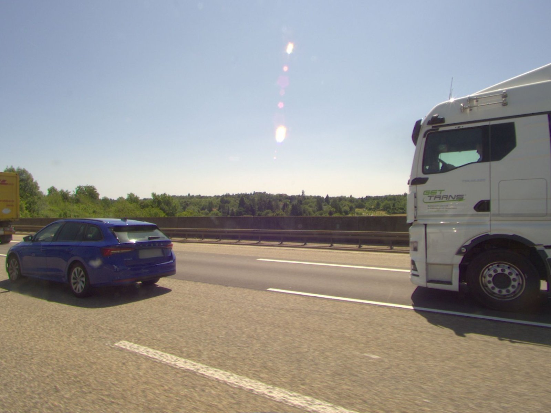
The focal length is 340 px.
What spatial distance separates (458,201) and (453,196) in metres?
0.12

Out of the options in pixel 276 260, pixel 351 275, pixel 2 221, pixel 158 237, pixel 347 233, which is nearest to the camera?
pixel 158 237

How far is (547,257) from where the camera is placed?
18.5 feet

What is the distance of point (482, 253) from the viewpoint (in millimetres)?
6070

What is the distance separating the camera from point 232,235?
65.2 feet

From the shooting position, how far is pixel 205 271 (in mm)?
9313

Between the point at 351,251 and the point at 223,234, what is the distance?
7.50m

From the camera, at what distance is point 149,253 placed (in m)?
6.21

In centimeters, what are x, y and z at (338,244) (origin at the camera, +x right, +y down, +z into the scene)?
(293, 172, 1583)

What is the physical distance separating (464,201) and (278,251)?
951 cm

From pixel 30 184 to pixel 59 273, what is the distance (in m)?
63.9

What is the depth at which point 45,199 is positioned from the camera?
6864 cm

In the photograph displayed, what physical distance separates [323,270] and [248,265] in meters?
2.32

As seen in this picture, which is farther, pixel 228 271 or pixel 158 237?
pixel 228 271

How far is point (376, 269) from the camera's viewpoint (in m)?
10.1

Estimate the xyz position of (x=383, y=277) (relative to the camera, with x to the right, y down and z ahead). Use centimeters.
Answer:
(268, 170, 849)

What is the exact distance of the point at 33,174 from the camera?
5914cm

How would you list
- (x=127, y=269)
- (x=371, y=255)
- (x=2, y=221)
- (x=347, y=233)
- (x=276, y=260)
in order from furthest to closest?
(x=2, y=221)
(x=347, y=233)
(x=371, y=255)
(x=276, y=260)
(x=127, y=269)

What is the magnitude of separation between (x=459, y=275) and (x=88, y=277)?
6.63 metres

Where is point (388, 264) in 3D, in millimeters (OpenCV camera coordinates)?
(3554, 1758, 10689)

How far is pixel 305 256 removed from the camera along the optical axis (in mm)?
12572

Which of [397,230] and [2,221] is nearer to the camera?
[397,230]

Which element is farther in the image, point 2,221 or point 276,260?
point 2,221
